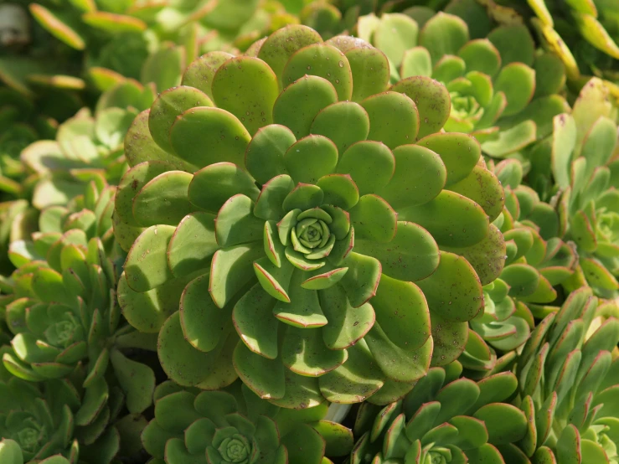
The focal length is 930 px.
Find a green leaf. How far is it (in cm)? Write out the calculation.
Position in the image: (400, 331)
Opposite edges: (394, 279), (405, 381)
Apparent size = √((405 − 394)² + (381 − 279)²) = 103 px
Physical size ≈ 5.2 cm
Distance from the camera = focal length × physical size ÷ apparent size = 930 × 5.2 ÷ 103 = 47.0 cm
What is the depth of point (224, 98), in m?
0.489
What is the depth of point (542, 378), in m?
0.507
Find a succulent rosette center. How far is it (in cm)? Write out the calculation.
Position in the image: (310, 233)
Opposite edges: (296, 209), (324, 256)
Apparent size = √((324 − 296)² + (256 − 209)²) = 55 px
Physical size ≈ 2.8 cm
Distance from the camera = focal length × physical size ÷ apparent size = 930 × 2.8 ÷ 55 = 47.3 cm
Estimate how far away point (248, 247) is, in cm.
48.2
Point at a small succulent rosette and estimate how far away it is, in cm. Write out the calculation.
Position in the image: (301, 223)
Opposite edges: (127, 139), (479, 306)
Apparent size = √((479 − 127)² + (306 − 139)²) = 390 px
Physical size ≈ 20.0 cm
Distance from the camera = focal length × physical size ÷ apparent size = 930 × 20.0 ÷ 390 = 47.7 cm
